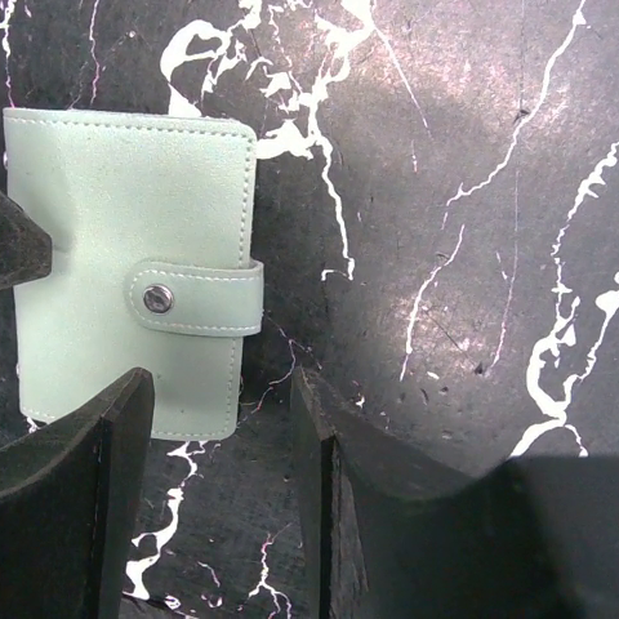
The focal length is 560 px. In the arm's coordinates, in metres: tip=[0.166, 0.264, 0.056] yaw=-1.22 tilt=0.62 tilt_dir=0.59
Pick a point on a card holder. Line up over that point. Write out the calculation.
Card holder: pixel (130, 183)
Where the gripper would land: (236, 346)
Gap right in the image ≈ -0.030 m
Gap up in the image ≈ 0.051 m
Image right, in the arm's axes = (cos(yaw), sin(yaw)) = (cos(-1.22), sin(-1.22)) = (0.344, -0.939)
Image up, in the arm's axes = (-sin(yaw), cos(yaw)) = (0.939, 0.344)
Move = gap right · image right + gap up · image up = -0.030 · (0.344, -0.939) + 0.051 · (0.939, 0.344) = (0.038, 0.046) m
Target = tip + move = (0.166, 0.264) + (0.038, 0.046) = (0.204, 0.310) m
Distance to move = √(0.038² + 0.046²) = 0.060 m
Already lined up (within 0.02 m)? 0.060 ≥ 0.02, so no
